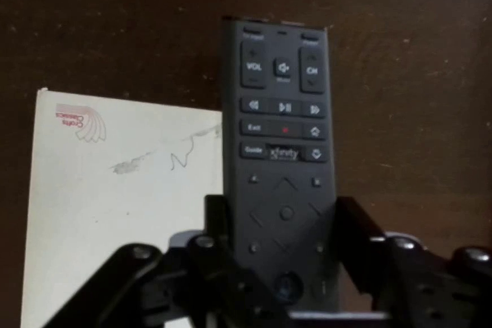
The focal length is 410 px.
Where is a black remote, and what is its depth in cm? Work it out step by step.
Location: (280, 193)
Edges: (274, 24), (283, 301)
Apparent size = √((283 - 274)² + (301 - 24)²) = 277 px
Real size ≈ 11.1 cm
Distance = focal length × real size / apparent size = 410 × 11.1 / 277 = 16.4 cm
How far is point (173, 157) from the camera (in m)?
0.24
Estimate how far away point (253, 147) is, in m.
0.16
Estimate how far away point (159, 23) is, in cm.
23.3
